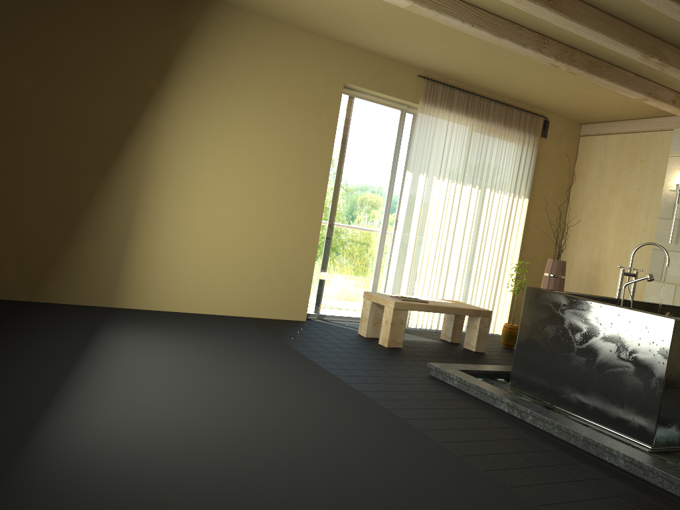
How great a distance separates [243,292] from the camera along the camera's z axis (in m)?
5.35

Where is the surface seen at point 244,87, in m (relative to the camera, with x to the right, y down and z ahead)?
(-0.84, -1.38, 5.15)

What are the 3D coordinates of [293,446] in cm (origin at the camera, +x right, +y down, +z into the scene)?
(-20, 85, 249)

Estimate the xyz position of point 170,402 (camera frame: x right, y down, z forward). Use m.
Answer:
(-0.80, 0.74, 2.78)

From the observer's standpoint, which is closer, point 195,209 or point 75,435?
point 75,435

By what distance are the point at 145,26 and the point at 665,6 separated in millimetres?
3703

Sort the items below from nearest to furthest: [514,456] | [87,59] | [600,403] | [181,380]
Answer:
1. [514,456]
2. [181,380]
3. [600,403]
4. [87,59]

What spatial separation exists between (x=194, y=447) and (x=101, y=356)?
4.37 ft

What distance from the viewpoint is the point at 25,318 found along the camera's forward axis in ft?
13.0

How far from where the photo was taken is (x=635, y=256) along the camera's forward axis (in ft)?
20.8

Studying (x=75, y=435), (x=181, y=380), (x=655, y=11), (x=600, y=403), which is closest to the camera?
(x=75, y=435)

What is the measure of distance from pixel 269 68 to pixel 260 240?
1.54m

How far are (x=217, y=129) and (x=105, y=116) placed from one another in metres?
0.91

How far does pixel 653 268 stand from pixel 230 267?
410 cm

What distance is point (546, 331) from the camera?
3861 millimetres

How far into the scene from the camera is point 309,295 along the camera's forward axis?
5.66 metres

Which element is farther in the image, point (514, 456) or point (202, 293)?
point (202, 293)

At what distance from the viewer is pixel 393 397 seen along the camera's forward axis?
3493mm

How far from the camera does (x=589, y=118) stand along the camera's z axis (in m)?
6.85

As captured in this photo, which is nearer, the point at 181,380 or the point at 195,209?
the point at 181,380

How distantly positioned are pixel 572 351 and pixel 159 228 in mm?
3323

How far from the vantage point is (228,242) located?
5.23 m

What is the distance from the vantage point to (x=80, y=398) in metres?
2.65
